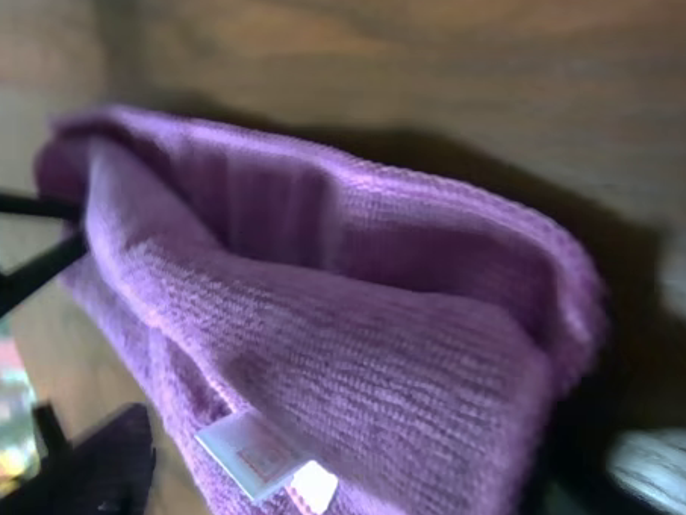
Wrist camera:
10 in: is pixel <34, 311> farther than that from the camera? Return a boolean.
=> true
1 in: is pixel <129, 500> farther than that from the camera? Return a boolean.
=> true
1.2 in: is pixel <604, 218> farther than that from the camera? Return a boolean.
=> true
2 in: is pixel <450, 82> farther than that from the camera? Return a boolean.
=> true
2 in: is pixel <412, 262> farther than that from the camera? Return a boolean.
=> true
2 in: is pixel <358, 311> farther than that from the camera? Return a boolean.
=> true
